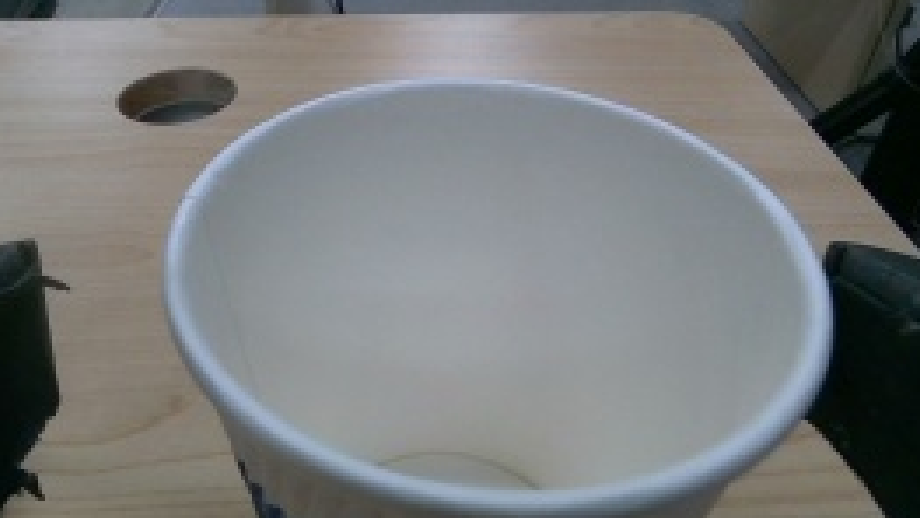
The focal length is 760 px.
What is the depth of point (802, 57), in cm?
170.0
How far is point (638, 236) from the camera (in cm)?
12.0
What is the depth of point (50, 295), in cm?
22.0
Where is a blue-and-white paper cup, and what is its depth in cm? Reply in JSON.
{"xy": [498, 383], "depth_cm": 15.4}
